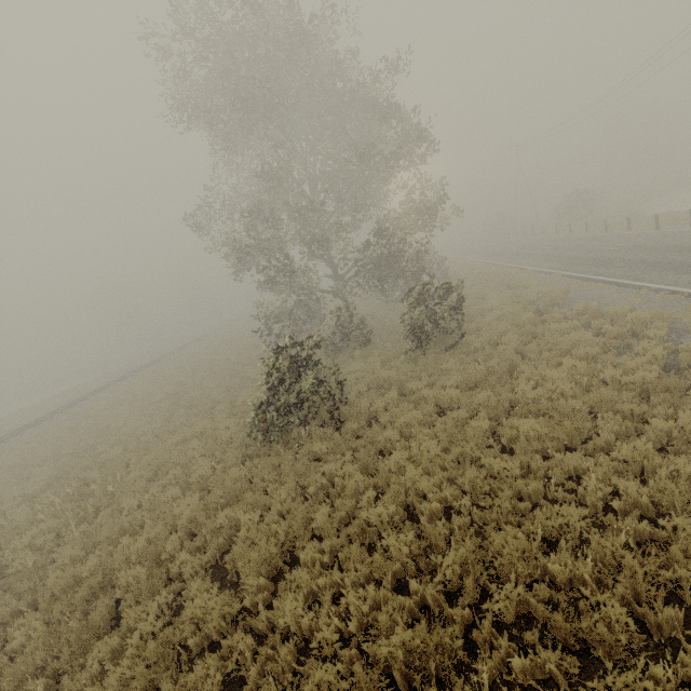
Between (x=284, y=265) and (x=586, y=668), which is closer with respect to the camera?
(x=586, y=668)

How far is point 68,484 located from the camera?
13.0 metres

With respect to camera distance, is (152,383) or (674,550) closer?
(674,550)

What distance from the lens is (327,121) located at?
753 inches

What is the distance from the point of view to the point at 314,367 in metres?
11.1

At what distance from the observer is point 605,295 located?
46.7ft

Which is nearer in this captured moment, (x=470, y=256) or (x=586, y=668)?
(x=586, y=668)

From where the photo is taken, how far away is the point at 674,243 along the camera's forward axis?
673 inches

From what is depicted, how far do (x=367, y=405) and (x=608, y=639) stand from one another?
765 centimetres

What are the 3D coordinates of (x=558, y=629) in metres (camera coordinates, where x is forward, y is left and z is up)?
(4.04, -2.49, -3.33)

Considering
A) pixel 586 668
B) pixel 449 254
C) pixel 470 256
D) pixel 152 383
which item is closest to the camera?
pixel 586 668

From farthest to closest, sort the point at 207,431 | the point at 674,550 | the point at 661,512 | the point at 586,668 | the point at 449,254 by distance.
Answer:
the point at 449,254 > the point at 207,431 > the point at 661,512 > the point at 674,550 > the point at 586,668

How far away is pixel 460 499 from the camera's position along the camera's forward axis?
663cm

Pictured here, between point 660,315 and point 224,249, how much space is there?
1855 centimetres

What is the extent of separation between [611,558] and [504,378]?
230 inches

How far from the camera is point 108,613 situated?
6.78 meters

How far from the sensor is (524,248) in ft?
103

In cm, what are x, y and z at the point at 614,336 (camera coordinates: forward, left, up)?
(1036, -808, 28)

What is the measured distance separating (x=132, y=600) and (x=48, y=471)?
39.1ft

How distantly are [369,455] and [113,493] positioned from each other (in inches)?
359

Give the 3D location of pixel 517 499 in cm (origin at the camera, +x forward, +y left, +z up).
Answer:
(634, -316, -282)

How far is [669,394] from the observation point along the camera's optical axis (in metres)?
6.95
